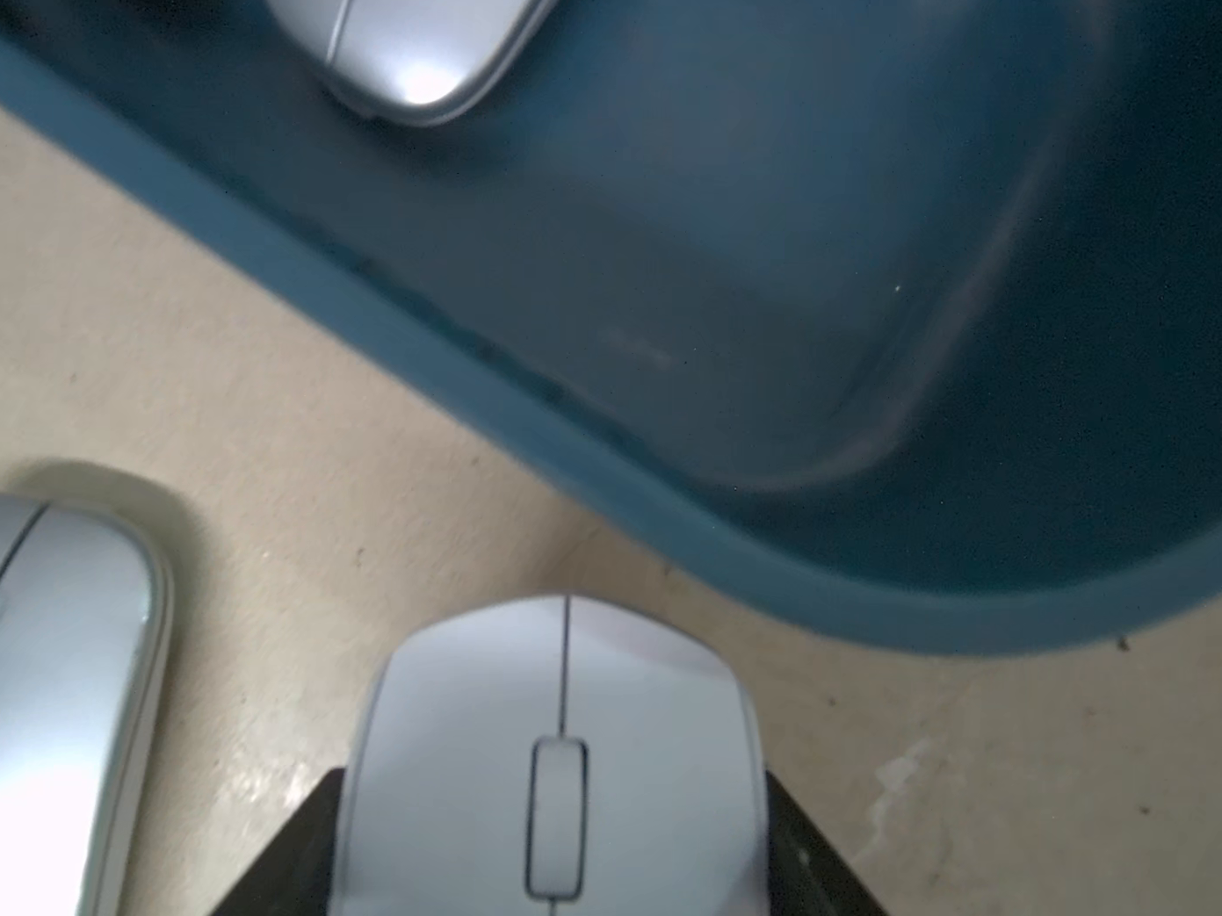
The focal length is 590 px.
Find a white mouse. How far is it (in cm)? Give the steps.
Position in the image: (557, 681)
Endpoints: (343, 799), (770, 799)
Size in pixels = 770 - 343 = 427 px
Physical size ≈ 5.6 cm
Distance = focal length · physical size / size in pixels = 590 · 5.6 / 427 = 7.7 cm
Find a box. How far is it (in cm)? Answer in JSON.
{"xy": [630, 487], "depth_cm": 5.9}
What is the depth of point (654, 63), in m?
0.13
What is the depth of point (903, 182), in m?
0.12
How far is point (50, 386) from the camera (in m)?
0.13
